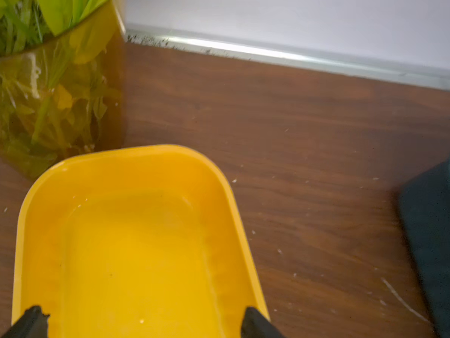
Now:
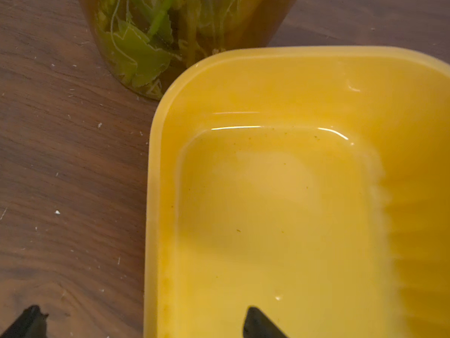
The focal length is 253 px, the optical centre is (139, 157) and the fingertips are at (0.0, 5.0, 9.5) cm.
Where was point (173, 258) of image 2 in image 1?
[61, 306]
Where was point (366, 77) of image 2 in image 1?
[164, 159]
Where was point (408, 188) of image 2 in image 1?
[210, 224]
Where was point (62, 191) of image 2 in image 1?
out of view
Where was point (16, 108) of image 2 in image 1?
out of view
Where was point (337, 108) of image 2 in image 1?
[161, 179]
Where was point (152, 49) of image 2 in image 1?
[30, 155]
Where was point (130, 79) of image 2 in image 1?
[28, 172]
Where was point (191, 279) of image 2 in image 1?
[76, 320]
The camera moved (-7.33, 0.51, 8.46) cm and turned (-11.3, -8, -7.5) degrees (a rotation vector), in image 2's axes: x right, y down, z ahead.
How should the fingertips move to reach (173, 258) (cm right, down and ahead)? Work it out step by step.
Same point in image 1: (61, 306)
Lens distortion: small
With the camera's turn undone = (61, 306) rotated by (11.3, 8, 7.5) degrees = (90, 234)
Disparity in x = 90 - 173 = -83 px
Pixels from centre = 90 - 139 = -49 px
Depth = (focal length * move right - pixels from centre * move ahead) / disparity = (253 * (-7.33) - (-49) * 8.46) / (-83) = (-1854.49 - (-414.54)) / (-83) = -1439.95 / (-83) = 17.3 cm
Right of the camera: about 2.4 cm
Down from the camera: about 6.4 cm
Offset = (right, down, depth) - fingertips = (2.4, 6.4, 17.3) - (0.0, 5.0, 9.5) = (2.4, 1.4, 7.8) cm
Is that point where the fingertips would close? no
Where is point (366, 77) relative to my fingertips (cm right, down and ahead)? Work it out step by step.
Same point in image 1: (164, 159)
Lens distortion: small
With the camera's turn undone = (164, 159) rotated by (11.3, 8, 7.5) degrees = (204, 114)
Disparity in x = 204 - 366 = -162 px
Pixels from centre = 204 - 139 = 65 px
Depth = (focal length * move right - pixels from centre * move ahead) / disparity = (253 * (-7.33) - 65 * 8.46) / (-162) = (-1854.49 - 549.9) / (-162) = -2404.39 / (-162) = 14.8 cm
Right of the camera: about 13.3 cm
Down from the camera: about -4.4 cm
Offset = (right, down, depth) - fingertips = (13.3, -4.4, 14.8) - (0.0, 5.0, 9.5) = (13.3, -9.4, 5.3) cm
Is that point where the fingertips would close? no
